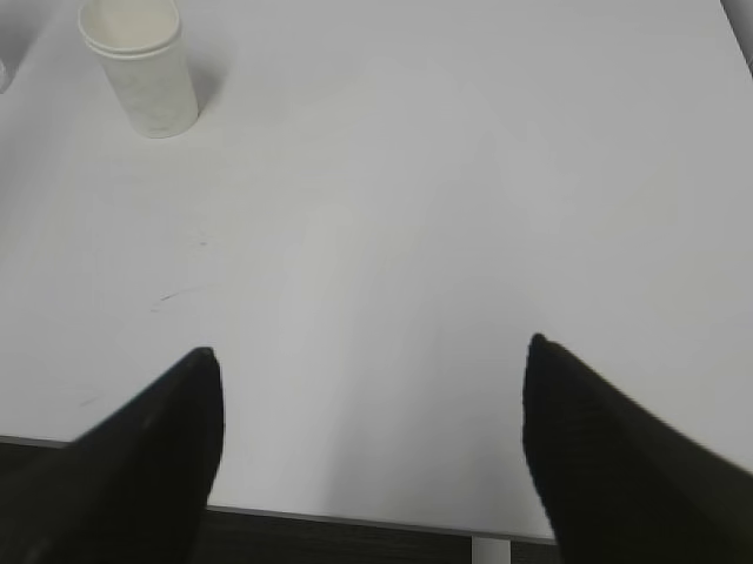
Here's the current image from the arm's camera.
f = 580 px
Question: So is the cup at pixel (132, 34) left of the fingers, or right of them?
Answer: Confirmed: left.

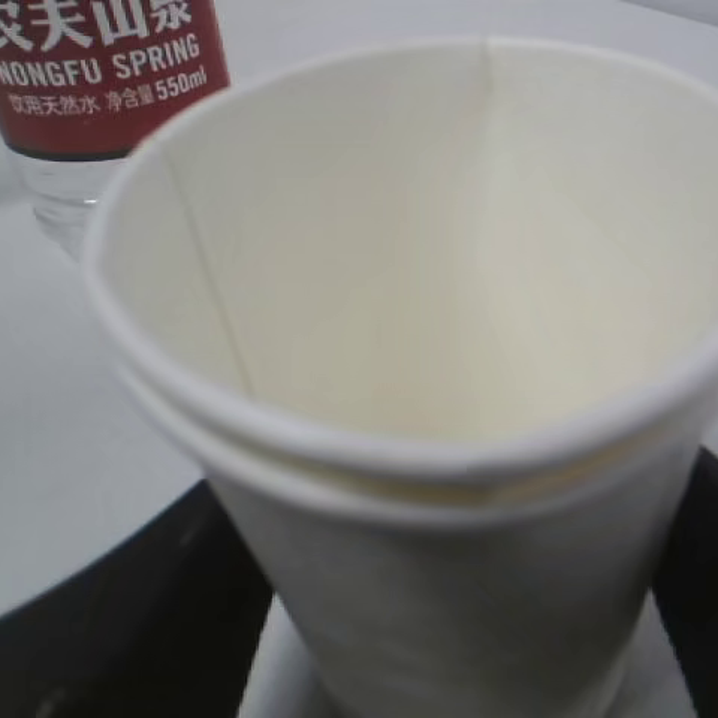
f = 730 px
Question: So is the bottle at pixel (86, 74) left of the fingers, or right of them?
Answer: Confirmed: left.

